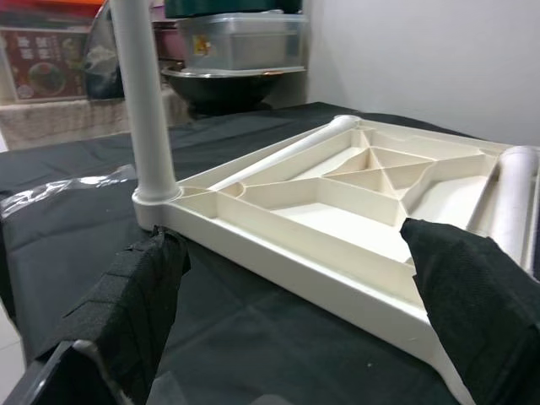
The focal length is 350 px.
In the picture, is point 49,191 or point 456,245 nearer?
point 456,245

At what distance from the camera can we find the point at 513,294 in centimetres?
6.3

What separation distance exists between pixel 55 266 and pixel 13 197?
18.9 centimetres

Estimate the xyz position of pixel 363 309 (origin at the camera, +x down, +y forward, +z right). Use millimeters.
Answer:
(81, 258, 66)

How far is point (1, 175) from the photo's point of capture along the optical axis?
504mm

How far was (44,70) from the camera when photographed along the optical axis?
0.961 m

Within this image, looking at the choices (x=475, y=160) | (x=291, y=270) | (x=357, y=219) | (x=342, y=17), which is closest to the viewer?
(x=291, y=270)

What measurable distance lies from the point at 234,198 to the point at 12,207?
28.3cm

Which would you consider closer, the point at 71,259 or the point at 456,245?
the point at 456,245

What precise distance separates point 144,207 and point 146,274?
0.315 meters

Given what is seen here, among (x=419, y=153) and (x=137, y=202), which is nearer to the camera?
(x=137, y=202)

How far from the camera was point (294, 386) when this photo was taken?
0.224 meters

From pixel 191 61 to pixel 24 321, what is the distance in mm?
893

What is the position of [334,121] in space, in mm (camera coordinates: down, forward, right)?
(-150, 658, 114)

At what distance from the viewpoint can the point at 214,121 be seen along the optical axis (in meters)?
0.772

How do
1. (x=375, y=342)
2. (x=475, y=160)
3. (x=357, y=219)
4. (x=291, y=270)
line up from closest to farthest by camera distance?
(x=375, y=342)
(x=291, y=270)
(x=357, y=219)
(x=475, y=160)

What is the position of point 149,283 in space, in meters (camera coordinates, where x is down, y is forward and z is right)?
(0.019, 0.079, -0.029)

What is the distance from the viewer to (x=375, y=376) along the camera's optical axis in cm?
22.9

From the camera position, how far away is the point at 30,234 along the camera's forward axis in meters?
0.373

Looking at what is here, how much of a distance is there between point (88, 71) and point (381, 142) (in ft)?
2.867

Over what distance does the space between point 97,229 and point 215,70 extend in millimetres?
671

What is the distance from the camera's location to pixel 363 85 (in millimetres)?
907

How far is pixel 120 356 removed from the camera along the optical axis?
0.065 meters
